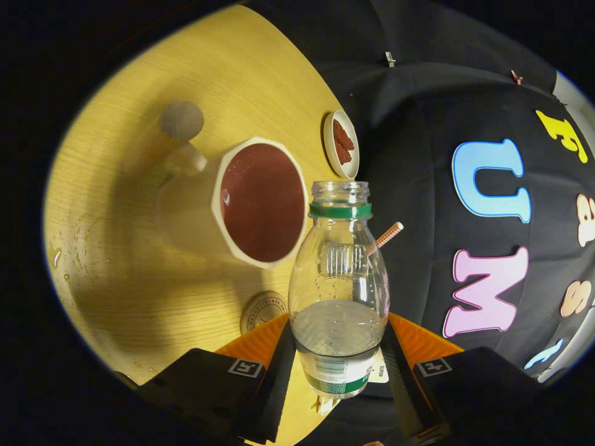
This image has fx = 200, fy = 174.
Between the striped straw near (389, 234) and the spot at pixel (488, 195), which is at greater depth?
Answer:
spot at pixel (488, 195)
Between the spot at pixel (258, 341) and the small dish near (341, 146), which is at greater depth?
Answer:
small dish near (341, 146)
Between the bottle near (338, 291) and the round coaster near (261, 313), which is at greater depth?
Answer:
round coaster
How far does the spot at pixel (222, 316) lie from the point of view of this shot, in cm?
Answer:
19.1
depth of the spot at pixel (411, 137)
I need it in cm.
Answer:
56.8
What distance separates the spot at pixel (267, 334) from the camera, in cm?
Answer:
10.7
